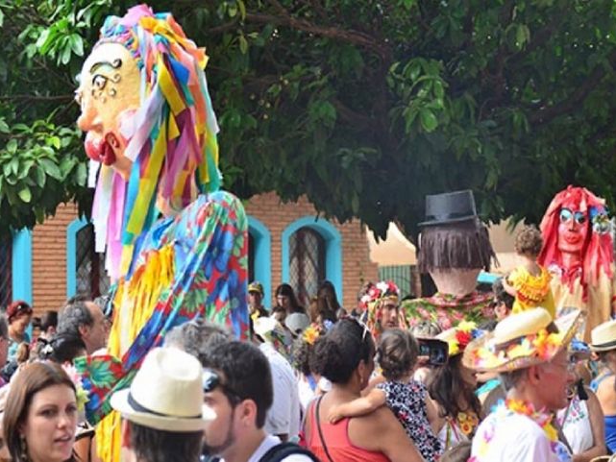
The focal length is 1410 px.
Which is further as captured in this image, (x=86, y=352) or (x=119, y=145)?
(x=86, y=352)

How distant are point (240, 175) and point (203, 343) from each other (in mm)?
6932

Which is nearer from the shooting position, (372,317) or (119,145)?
(119,145)

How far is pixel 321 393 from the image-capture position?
23.1 ft

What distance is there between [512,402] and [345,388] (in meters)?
1.56

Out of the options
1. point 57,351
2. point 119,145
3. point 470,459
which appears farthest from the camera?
point 57,351

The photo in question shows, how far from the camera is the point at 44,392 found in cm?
457

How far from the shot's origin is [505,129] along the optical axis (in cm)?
1145

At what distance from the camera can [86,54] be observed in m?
9.97

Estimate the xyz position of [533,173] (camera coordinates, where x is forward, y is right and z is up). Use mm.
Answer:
(11928, 1914, 489)

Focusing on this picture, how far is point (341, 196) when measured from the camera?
1130cm

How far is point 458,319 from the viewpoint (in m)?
8.81

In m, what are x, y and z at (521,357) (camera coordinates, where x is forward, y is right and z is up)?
(4.71, 0.71, -0.42)

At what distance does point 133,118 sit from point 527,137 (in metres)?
6.55

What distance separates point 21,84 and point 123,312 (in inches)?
223

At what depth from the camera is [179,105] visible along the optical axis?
5.81 meters

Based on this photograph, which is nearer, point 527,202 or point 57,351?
point 57,351

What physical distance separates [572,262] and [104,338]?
155 inches

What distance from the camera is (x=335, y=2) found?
36.7 feet

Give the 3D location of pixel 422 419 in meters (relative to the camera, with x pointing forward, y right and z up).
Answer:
(6.62, 0.54, -0.89)

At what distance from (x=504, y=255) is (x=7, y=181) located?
18.6 m

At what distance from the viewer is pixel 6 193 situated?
32.4 feet

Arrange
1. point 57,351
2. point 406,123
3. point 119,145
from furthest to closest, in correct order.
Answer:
point 406,123
point 57,351
point 119,145
